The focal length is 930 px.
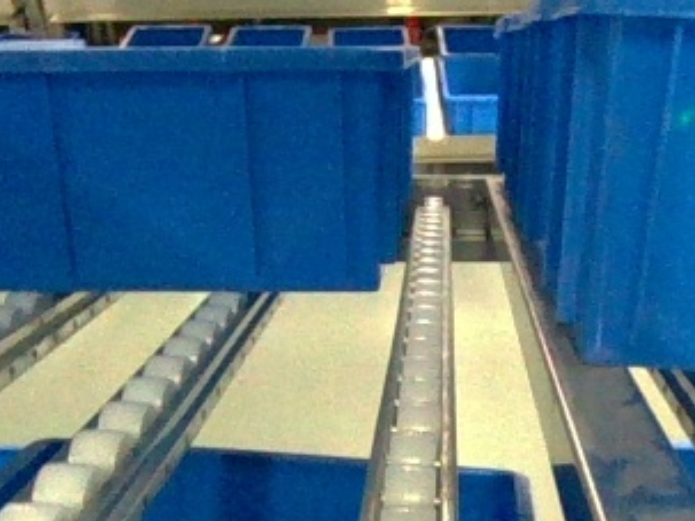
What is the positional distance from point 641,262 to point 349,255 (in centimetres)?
29.2

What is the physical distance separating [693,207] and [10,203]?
0.470 meters

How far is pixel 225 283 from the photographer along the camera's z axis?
0.685 metres

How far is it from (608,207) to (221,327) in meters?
0.315

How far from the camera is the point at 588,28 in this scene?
420 mm

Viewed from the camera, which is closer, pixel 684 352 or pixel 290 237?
pixel 684 352

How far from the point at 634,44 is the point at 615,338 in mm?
132

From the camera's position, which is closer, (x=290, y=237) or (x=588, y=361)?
(x=588, y=361)

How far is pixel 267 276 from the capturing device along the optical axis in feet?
2.237

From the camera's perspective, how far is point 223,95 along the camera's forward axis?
2.124 ft

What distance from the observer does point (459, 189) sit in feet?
3.312

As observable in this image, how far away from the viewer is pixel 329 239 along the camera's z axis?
672 mm

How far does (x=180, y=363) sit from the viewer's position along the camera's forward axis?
0.545 m

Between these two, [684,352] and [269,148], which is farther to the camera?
[269,148]

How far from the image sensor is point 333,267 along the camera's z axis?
676mm

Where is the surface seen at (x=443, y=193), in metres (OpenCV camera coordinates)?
(0.106, -0.071, 1.014)

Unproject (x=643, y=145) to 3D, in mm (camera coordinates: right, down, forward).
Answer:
(129, -50, 400)

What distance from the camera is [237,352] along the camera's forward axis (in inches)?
25.83

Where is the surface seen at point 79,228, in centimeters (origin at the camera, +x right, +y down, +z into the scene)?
(-18.7, -2.1, 67.8)

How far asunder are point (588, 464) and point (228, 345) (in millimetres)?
322

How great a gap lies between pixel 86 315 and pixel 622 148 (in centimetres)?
49.1
